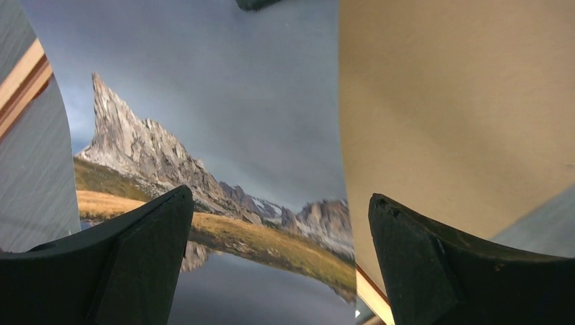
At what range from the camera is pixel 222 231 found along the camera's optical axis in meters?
0.294

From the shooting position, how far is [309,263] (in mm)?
286

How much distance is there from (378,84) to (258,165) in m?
0.129

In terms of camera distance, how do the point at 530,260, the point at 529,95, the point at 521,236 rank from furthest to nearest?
the point at 521,236 > the point at 529,95 > the point at 530,260

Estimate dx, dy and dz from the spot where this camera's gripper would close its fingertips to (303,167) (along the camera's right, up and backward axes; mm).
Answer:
(18, 14, -123)

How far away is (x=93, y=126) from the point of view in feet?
0.957

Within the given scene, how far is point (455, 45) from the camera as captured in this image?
0.238m

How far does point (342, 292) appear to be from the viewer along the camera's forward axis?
0.944 ft

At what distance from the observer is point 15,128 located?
30.7cm

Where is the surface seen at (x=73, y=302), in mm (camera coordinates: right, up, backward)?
(-48, -31, -64)

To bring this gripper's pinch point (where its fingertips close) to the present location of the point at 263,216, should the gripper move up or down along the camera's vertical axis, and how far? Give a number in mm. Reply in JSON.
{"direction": "down", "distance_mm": 33}

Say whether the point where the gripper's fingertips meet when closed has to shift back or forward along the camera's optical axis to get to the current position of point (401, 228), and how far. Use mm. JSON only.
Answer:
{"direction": "back", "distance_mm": 41}

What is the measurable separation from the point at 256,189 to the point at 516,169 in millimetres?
229

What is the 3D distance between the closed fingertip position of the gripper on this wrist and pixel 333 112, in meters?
0.135

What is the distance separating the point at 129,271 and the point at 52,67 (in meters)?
0.300

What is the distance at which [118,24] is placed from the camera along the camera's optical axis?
0.875 feet

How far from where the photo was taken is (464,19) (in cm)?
23.4

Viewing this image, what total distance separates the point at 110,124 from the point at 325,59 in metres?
0.218

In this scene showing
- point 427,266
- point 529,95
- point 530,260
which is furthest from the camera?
point 529,95

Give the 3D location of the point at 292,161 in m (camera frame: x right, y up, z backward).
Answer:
(0.005, 0.002, -0.274)

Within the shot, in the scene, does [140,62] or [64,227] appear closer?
[140,62]

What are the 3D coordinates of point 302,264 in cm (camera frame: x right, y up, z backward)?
(1.5, -9.9, -28.7)

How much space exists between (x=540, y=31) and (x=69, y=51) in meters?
0.413

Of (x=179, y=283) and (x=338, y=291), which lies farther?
(x=179, y=283)

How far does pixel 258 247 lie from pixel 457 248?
235 millimetres

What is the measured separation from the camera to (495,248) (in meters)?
0.078

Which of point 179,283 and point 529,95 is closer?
point 529,95
